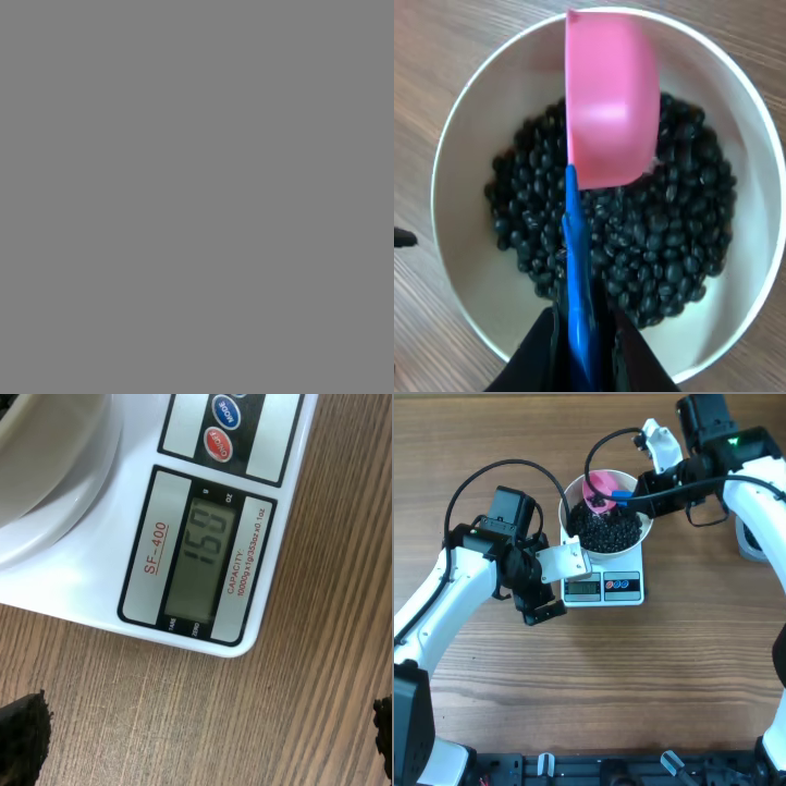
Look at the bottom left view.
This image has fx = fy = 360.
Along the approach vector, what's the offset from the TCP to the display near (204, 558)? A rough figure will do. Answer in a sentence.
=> The forward distance from the fingertips along the approach axis to the display near (204, 558) is 7 cm.
